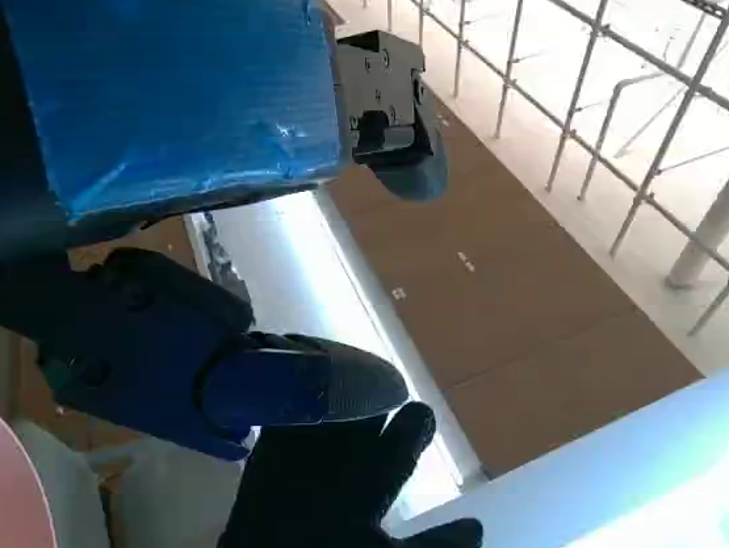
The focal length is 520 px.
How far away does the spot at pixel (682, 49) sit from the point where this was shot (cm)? 223.8 cm
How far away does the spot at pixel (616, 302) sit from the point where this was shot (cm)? 213.2 cm
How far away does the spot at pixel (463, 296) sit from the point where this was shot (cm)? 221.4 cm
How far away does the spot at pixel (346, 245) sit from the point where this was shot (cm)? 244.9 cm
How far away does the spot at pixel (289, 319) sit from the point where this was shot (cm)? 240.6 cm
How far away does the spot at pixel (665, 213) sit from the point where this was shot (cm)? 248.4 cm
